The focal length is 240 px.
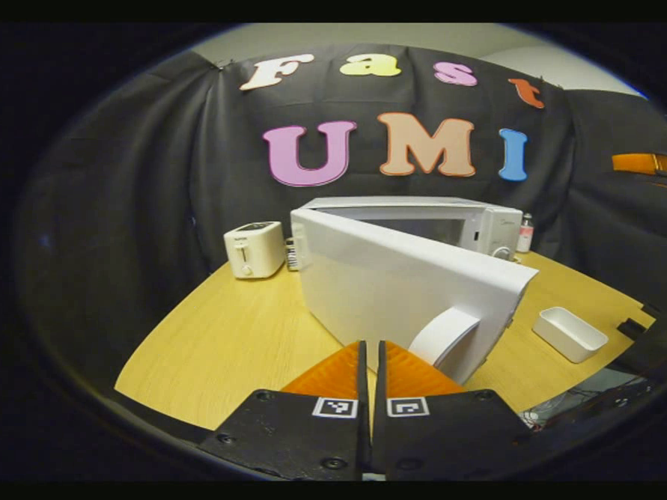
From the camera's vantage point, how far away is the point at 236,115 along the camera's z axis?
2.232 feet

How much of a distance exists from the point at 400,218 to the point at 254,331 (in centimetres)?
34.6

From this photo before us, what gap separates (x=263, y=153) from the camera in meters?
0.735

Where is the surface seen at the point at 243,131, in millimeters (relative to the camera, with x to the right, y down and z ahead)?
(-335, -469, 705)

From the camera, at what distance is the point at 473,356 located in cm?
12.5

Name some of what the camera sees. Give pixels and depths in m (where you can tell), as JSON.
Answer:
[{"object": "white toaster", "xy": [254, 248], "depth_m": 0.598}, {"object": "microwave oven", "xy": [445, 222]}, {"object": "wooden table", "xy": [231, 334], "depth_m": 0.398}, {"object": "microwave door", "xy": [403, 290], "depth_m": 0.176}, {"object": "small bottle", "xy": [526, 233], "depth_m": 0.616}, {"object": "white rectangular tray", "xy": [570, 332]}]

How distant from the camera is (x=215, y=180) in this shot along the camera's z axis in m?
0.769

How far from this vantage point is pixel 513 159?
2.167 ft

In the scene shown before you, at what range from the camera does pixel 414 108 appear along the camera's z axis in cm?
64.2

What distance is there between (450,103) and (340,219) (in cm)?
75.1

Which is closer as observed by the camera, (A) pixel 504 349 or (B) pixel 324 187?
(A) pixel 504 349

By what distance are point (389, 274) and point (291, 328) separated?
29.1 cm

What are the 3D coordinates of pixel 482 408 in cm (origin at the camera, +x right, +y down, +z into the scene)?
(5.0, 6.5, 5.4)

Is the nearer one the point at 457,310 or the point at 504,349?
the point at 457,310

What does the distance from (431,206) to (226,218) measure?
736 mm

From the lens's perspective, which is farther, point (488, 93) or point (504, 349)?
point (488, 93)

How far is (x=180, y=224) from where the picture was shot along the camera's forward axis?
2.391 feet

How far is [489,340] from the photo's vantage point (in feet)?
0.373
